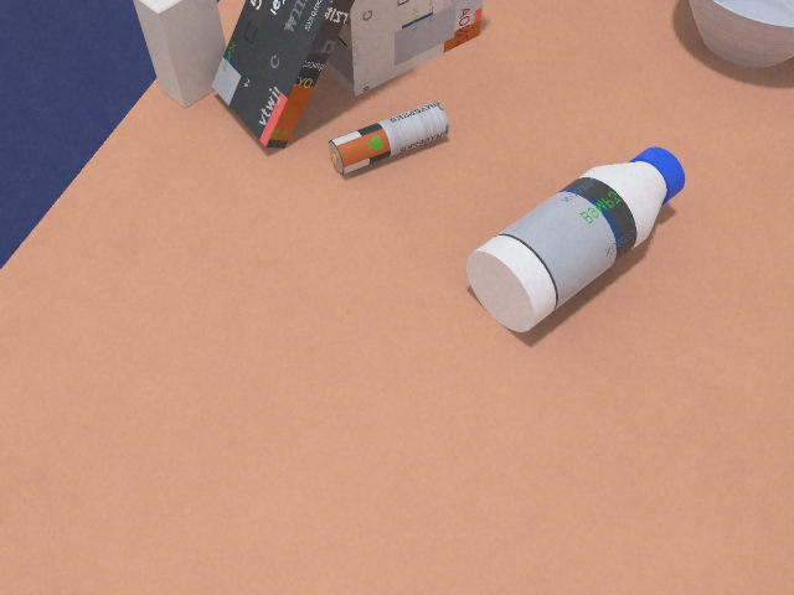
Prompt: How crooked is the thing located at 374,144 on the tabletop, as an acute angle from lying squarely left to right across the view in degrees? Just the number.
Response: 28

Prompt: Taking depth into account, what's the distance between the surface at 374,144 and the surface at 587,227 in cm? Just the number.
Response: 13.8

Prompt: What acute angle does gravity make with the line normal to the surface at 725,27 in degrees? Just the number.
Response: 65

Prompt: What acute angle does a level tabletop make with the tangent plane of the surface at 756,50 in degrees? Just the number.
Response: 61

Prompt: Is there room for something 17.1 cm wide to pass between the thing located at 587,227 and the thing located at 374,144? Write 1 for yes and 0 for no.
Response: 0

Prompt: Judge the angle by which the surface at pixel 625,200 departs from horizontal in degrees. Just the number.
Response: 25

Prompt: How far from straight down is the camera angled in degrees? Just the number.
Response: 34

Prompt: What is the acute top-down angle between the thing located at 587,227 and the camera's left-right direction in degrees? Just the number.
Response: 40

